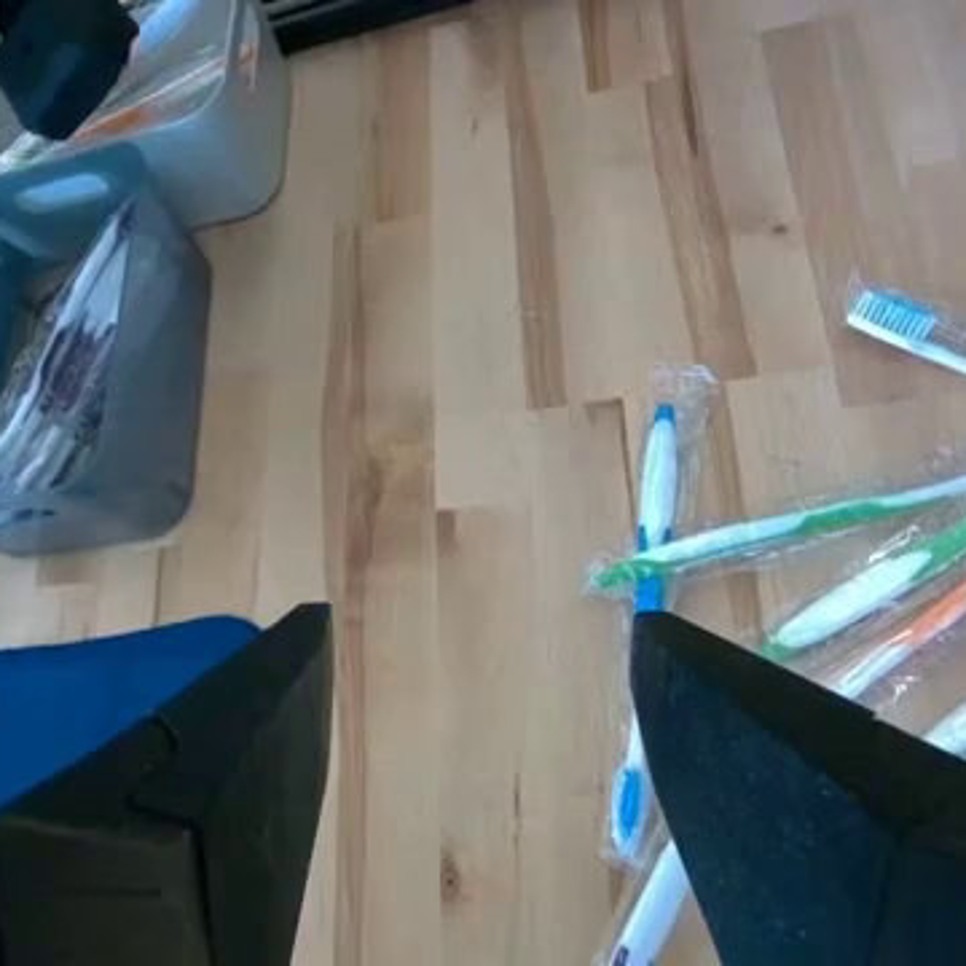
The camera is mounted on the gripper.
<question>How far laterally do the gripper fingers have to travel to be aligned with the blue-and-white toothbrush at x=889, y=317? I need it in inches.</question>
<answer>right by 7.4 inches</answer>
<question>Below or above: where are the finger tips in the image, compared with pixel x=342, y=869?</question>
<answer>above</answer>
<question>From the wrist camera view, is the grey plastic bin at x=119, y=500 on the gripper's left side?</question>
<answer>yes</answer>
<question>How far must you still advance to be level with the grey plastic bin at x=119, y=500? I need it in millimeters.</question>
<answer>279 millimeters</answer>
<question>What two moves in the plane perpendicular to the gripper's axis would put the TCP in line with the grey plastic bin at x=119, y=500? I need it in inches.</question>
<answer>left by 5.6 inches / down by 3.4 inches</answer>
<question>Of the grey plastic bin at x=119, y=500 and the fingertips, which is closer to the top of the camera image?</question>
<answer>the grey plastic bin at x=119, y=500</answer>
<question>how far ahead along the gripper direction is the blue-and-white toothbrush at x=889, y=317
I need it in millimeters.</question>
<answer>263 millimeters</answer>
